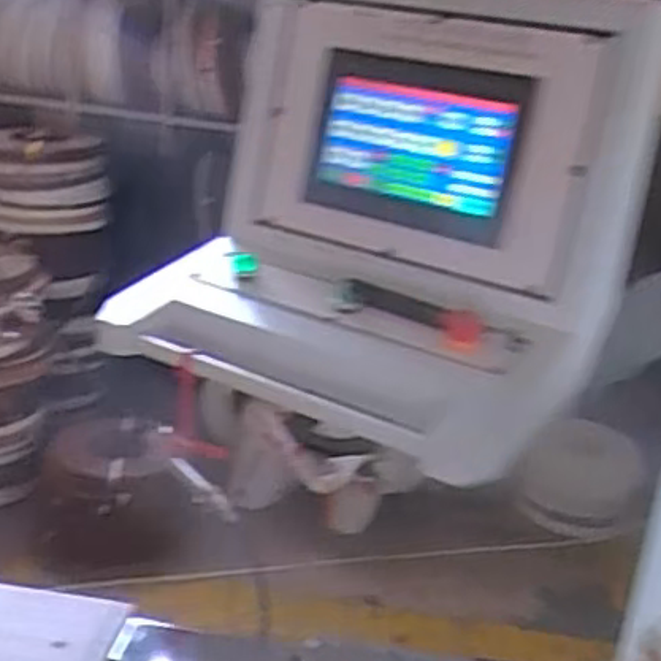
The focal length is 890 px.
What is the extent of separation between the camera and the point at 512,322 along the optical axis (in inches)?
37.99

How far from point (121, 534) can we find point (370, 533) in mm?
736

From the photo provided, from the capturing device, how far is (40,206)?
2.716 m

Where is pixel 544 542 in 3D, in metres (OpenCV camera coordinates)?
(0.645, 0.639, 2.657)

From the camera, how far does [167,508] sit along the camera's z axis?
2331 mm

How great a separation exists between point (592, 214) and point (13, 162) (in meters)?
2.161

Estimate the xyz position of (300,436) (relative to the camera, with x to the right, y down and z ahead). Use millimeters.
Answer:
(-89, 314, 2626)

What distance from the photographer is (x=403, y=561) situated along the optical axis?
2586 millimetres

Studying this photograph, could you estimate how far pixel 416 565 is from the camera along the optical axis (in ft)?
8.450

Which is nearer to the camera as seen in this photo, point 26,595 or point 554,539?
point 26,595

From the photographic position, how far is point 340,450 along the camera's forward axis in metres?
2.598

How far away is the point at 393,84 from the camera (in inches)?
40.79

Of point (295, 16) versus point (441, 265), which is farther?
point (295, 16)

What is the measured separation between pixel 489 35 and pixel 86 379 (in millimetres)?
1837

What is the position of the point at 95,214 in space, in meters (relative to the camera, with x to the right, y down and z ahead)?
(-0.734, -0.363, 2.797)

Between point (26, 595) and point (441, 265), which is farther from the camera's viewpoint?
point (441, 265)

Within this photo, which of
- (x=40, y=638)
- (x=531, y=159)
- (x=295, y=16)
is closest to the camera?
(x=40, y=638)

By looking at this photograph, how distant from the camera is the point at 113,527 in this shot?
237.5 cm

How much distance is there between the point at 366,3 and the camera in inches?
41.39

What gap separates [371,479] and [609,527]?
741 millimetres

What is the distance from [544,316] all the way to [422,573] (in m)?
1.752

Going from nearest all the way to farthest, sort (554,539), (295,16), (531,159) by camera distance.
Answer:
(531,159), (295,16), (554,539)

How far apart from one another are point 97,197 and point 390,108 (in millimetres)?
1934
